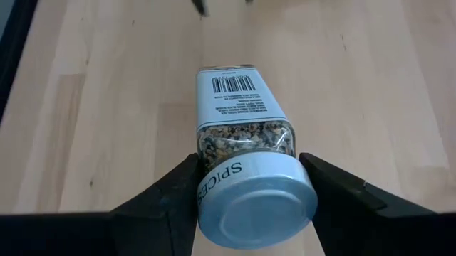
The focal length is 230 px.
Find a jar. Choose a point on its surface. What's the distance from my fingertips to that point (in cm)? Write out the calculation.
Where the fingertips would meet: pixel (251, 168), depth ≈ 10.9 cm
Jar: pixel (257, 195), depth ≈ 7.6 cm
Forward = object depth − fingertip depth = 7.6 − 10.9 = -3.3 cm
Right of the fingertips ≈ -0.1 cm
Down from the fingertips ≈ 0.4 cm
Total distance = √(forward² + right² + down²) = √((-3.3)² + (-0.1)² + 0.4²) = 3.3 cm
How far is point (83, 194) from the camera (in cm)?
23.2
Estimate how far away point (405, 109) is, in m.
0.237
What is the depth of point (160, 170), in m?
0.234
